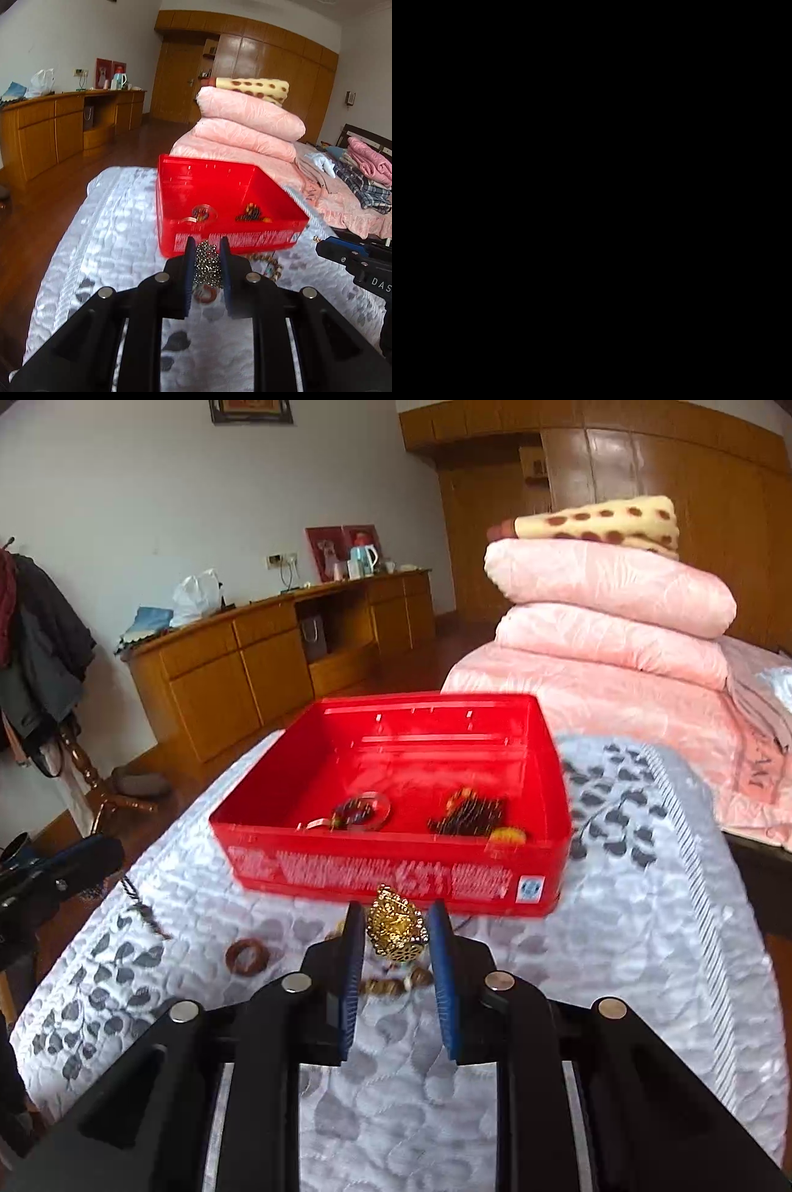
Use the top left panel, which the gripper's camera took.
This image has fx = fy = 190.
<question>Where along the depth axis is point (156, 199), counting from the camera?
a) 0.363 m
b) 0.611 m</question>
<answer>a</answer>
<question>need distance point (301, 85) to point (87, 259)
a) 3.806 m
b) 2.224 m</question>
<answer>a</answer>
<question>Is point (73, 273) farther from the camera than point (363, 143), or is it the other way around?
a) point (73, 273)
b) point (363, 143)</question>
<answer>b</answer>
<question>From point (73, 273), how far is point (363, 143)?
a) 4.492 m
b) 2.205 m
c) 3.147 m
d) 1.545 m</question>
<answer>d</answer>
